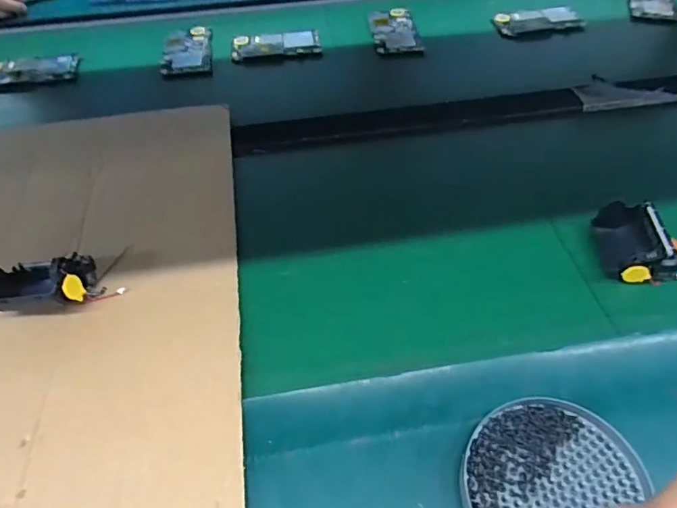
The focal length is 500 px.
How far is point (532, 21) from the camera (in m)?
0.738
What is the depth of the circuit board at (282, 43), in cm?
70.6
